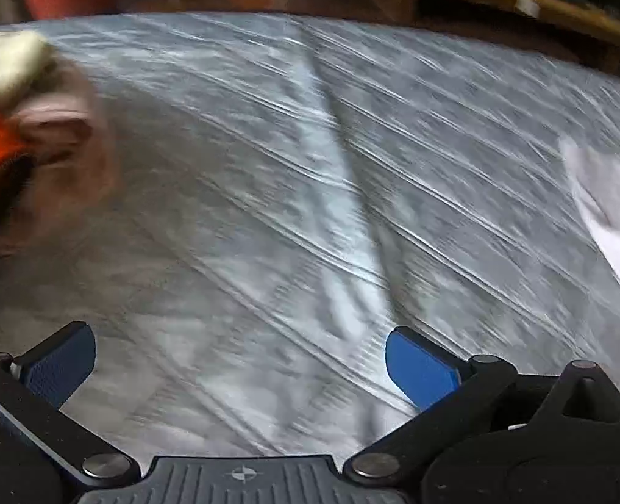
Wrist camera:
> Where in the image do you see a grey quilted bedspread, and how far from the camera (in centimeters)?
(275, 194), 27.1 centimetres
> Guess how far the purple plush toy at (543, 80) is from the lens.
not visible
